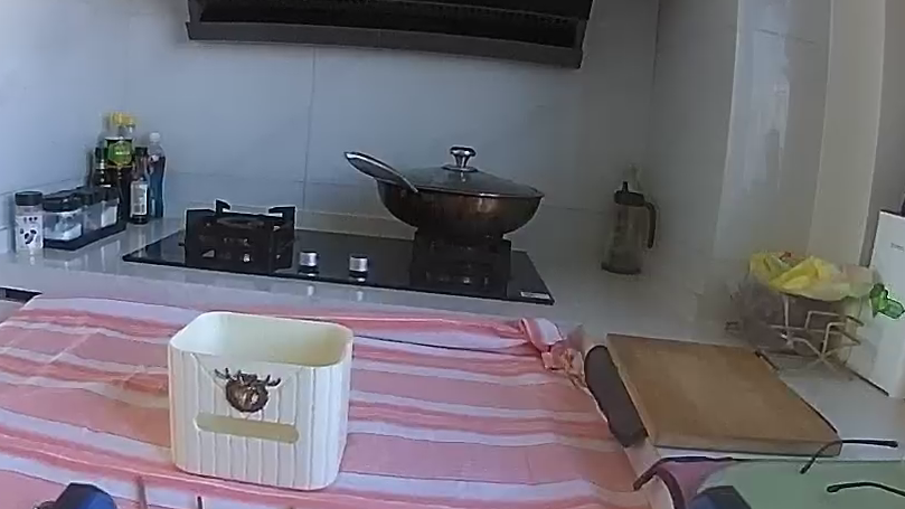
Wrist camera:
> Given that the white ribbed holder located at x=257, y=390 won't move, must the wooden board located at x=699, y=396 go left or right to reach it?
left
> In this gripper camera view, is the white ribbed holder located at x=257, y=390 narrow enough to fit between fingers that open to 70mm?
no
